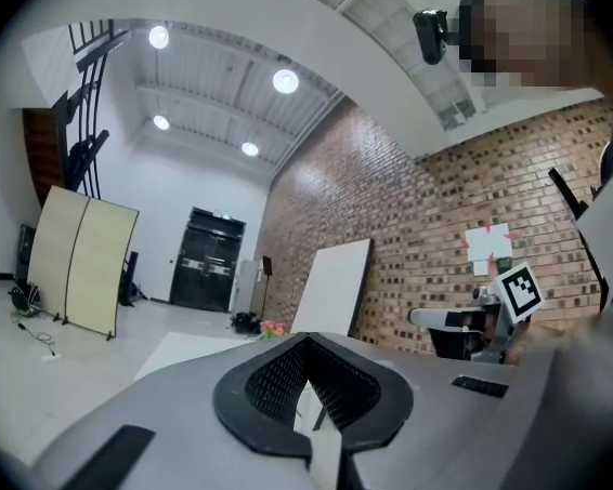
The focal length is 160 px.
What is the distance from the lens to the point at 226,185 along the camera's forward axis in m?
5.581

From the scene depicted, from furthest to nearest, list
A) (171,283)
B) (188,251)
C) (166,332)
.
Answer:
1. (188,251)
2. (171,283)
3. (166,332)

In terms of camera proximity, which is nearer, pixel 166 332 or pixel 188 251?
pixel 166 332

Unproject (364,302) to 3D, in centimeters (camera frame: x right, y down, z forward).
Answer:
(56.0, 55.0, 147.2)

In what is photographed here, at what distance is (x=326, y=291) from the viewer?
1.713 m

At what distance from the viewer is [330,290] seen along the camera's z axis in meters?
1.666

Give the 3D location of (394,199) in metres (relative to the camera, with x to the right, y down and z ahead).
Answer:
(0.866, -0.454, 1.478)

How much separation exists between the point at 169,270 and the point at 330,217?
5.091 m

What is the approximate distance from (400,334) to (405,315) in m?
0.163

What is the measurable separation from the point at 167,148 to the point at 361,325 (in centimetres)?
761.0

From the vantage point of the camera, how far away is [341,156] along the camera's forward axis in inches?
99.22

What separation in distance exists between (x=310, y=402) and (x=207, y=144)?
7376 mm

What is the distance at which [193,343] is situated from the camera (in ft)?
2.488

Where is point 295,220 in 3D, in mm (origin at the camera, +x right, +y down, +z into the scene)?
(-236, -522, 3384)

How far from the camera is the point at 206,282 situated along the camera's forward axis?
4.780m

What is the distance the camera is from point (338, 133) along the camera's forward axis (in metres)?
2.821

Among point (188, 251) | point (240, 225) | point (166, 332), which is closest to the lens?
point (166, 332)

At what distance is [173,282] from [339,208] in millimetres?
5248

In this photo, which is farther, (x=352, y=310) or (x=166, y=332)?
(x=166, y=332)

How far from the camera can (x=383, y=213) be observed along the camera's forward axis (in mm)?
1557

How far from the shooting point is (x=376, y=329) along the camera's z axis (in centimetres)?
126.9

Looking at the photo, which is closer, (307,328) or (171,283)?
(307,328)

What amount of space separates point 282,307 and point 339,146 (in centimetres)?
309.8
